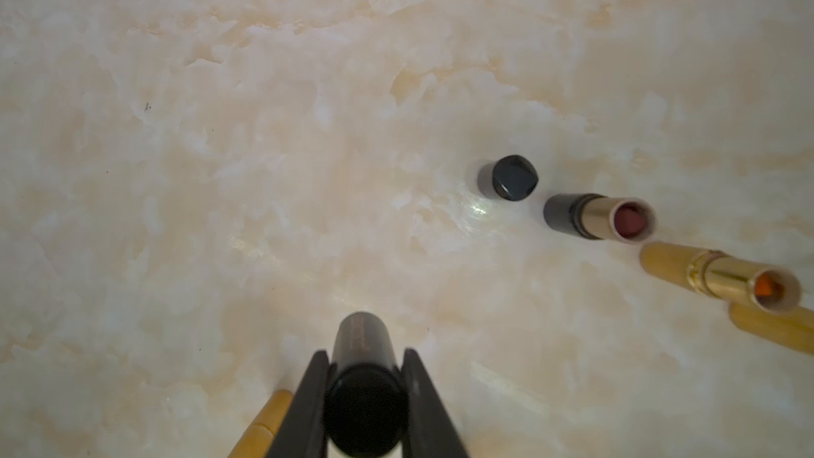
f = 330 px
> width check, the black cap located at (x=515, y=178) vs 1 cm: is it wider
yes
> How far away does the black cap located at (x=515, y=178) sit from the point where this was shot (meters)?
0.156
